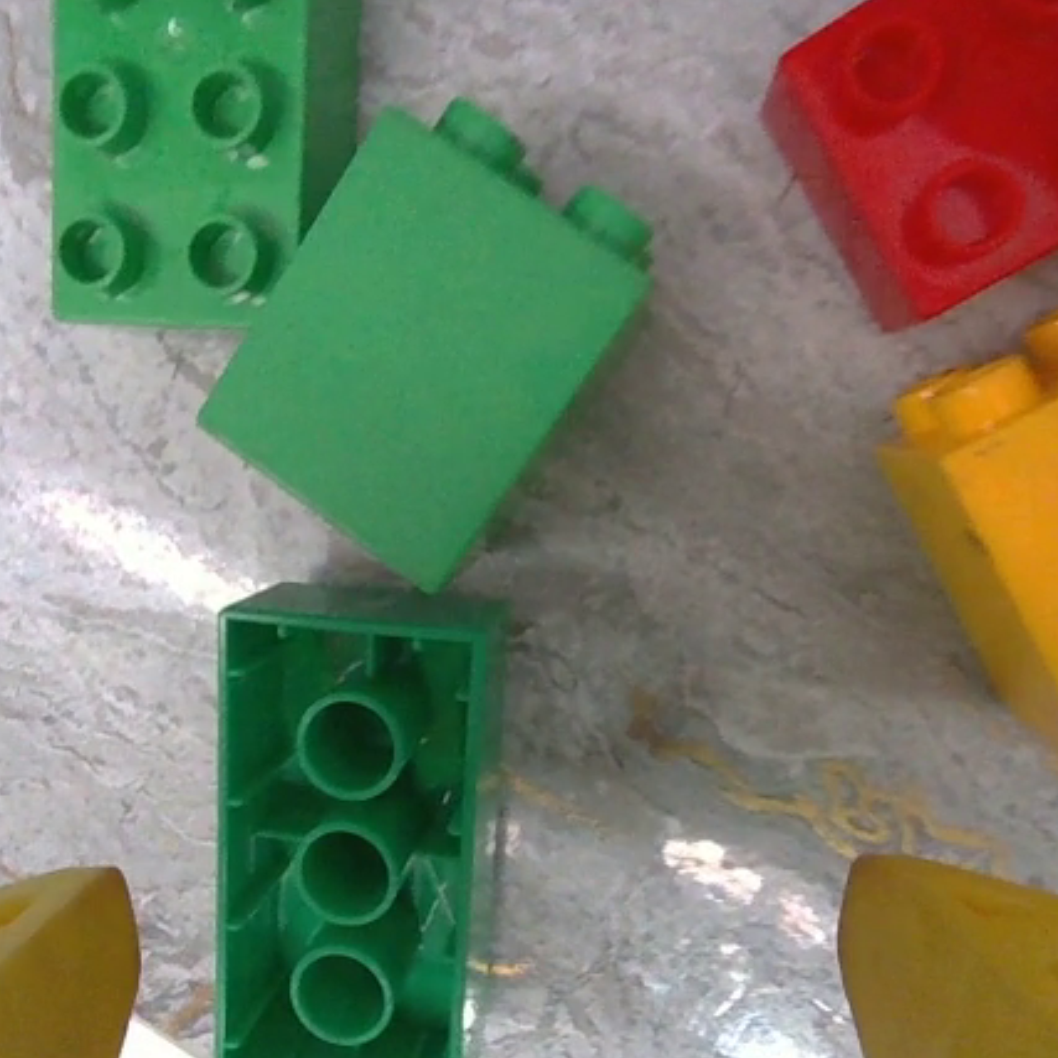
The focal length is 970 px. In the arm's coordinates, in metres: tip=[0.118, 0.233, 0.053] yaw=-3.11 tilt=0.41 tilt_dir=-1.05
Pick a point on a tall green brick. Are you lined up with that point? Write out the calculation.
Tall green brick: at (362, 692)
Where the gripper would land: (546, 775)
Gap right in the picture: about -0.019 m
Gap up in the picture: about 0.017 m
Picture right, in the arm's axes = (cos(yaw), sin(yaw)) = (cos(-3.11), sin(-3.11)) = (-1.000, -0.032)
Picture up, in the arm's axes = (-sin(yaw), cos(yaw)) = (0.032, -1.000)
Move = gap right * picture right + gap up * picture up = -0.019 * (-1.000, -0.032) + 0.017 * (0.032, -1.000) = (0.020, -0.016) m
Target = tip + move = (0.118, 0.233) + (0.020, -0.016) = (0.138, 0.217) m
Length of the move = sqrt(0.020^2 + (-0.016)^2) = 0.026 m
Lined up (within 0.02 m)? 0.026 >= 0.02, so no
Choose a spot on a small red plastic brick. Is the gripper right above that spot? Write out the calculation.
Small red plastic brick: at (1012, 95)
Where the gripper would land: (546, 775)
Gap right in the picture: about 0.050 m
Gap up in the picture: about 0.078 m
Picture right, in the arm's axes = (cos(yaw), sin(yaw)) = (cos(-3.11), sin(-3.11)) = (-1.000, -0.032)
Picture up, in the arm's axes = (-sin(yaw), cos(yaw)) = (0.032, -1.000)
Move = gap right * picture right + gap up * picture up = 0.050 * (-1.000, -0.032) + 0.078 * (0.032, -1.000) = (-0.048, -0.080) m
Target = tip + move = (0.118, 0.233) + (-0.048, -0.080) = (0.070, 0.153) m
Length of the move = sqrt((-0.048)^2 + (-0.080)^2) = 0.093 m
Lined up (within 0.02 m)? 0.093 >= 0.02, so no
